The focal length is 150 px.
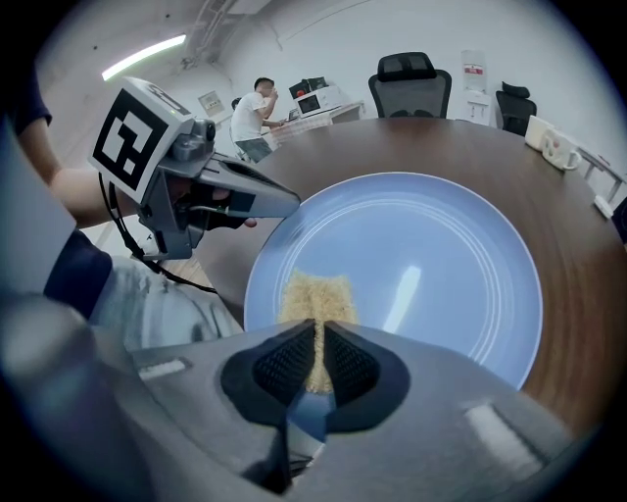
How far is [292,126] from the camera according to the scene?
1.582m

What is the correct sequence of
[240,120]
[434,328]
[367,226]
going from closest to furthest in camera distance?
[434,328] → [367,226] → [240,120]

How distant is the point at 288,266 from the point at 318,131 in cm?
70.7

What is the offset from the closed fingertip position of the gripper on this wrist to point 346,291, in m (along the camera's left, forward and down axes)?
(-0.033, 0.014, -0.016)

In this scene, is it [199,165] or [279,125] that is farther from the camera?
[279,125]

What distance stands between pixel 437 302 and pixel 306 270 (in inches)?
5.03

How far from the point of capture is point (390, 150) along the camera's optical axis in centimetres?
27.4

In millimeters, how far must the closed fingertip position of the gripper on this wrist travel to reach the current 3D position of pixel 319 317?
13

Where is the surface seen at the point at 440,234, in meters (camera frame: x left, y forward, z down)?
(-0.128, 0.126, -0.013)

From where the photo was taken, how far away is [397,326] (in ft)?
0.333

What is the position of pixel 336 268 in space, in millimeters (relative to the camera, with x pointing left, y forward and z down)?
(-22, 151, 22)

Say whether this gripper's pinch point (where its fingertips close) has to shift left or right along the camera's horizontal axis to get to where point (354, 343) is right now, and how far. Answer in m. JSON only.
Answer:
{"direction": "right", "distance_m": 0.027}

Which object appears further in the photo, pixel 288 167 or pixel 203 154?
pixel 288 167

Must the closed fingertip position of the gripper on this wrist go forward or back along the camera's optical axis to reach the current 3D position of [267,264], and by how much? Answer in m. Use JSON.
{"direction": "forward", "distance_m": 0.049}

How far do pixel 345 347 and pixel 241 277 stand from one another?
17.3 cm

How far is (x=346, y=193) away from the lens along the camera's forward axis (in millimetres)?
182

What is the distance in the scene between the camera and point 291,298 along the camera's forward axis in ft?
0.399

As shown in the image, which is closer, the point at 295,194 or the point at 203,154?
the point at 203,154

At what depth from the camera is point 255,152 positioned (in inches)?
62.31

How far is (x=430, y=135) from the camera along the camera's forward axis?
0.273 metres

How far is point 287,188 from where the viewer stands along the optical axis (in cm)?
16.7

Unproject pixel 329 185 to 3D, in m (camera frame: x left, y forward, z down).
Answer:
(-0.026, 0.257, -0.111)

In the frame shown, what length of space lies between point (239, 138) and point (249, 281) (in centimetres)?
204.5

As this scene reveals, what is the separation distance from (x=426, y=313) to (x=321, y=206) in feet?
0.526

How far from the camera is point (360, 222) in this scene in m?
0.174

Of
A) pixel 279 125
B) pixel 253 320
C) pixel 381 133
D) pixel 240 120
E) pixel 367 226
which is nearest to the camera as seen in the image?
pixel 253 320

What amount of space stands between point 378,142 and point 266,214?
0.358 metres
